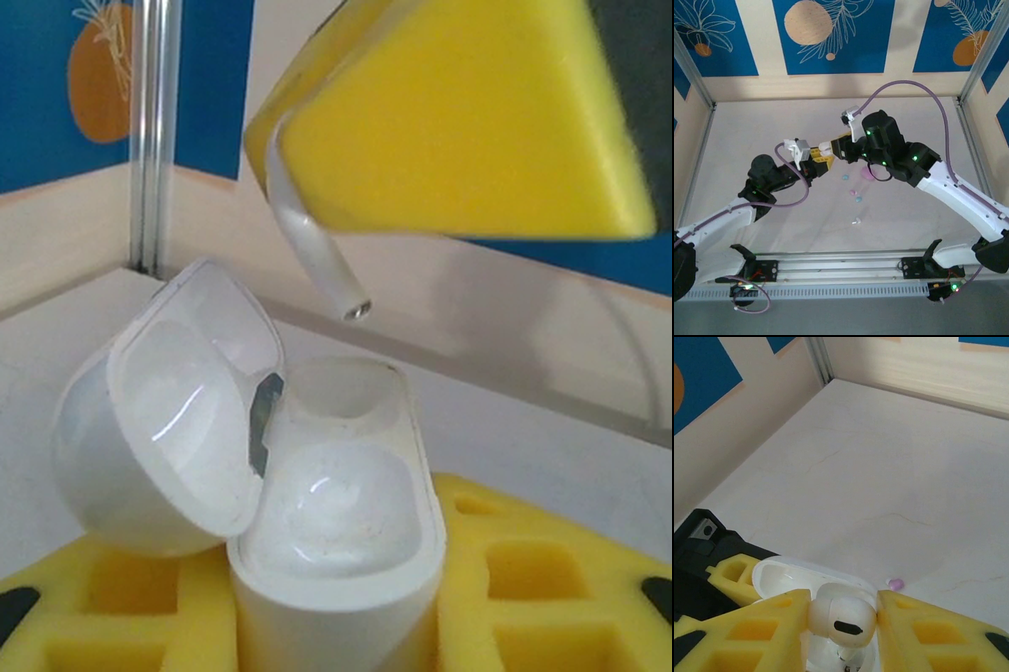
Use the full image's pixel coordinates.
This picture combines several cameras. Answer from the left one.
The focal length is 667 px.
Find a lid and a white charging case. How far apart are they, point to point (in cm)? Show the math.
Lid: at (168, 410), depth ≈ 6.2 cm
White charging case: at (332, 524), depth ≈ 6.2 cm
Difference in the image plane ≈ 1.9 cm
Depth difference = 6.2 - 6.2 = 0.0 cm
Distance = sqrt(difference in the image plane^2 + depth difference^2) = sqrt(1.9^2 + 0.0^2) = 1.9 cm
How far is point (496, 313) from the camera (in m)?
0.742
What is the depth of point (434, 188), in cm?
7.0
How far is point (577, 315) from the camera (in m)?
0.704
